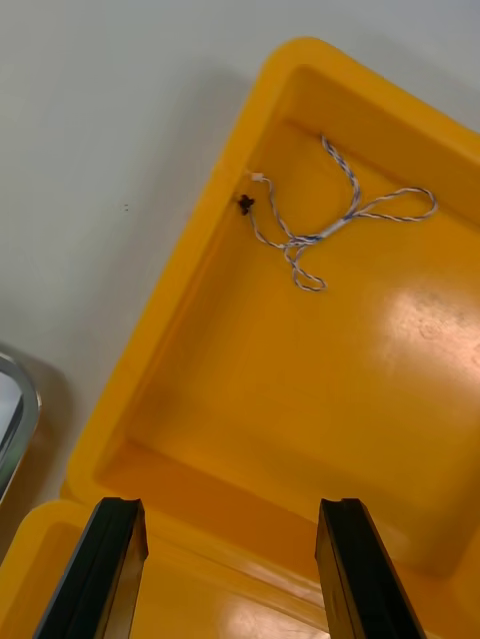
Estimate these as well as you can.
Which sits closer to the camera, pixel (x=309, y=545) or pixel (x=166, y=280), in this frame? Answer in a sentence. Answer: That would be pixel (x=166, y=280).
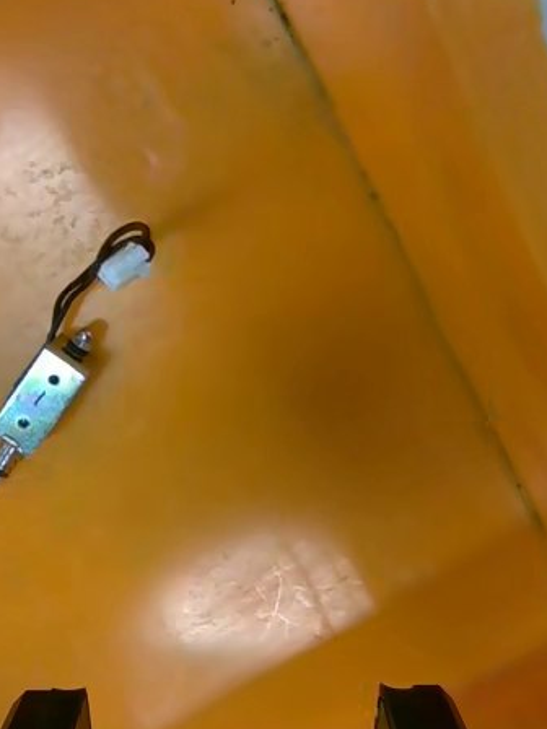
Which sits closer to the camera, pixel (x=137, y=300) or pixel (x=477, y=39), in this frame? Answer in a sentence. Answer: That would be pixel (x=477, y=39).
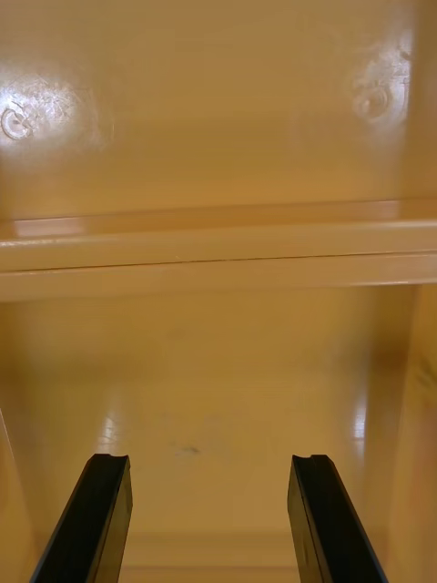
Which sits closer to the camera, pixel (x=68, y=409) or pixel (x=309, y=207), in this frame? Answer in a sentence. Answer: That would be pixel (x=309, y=207).
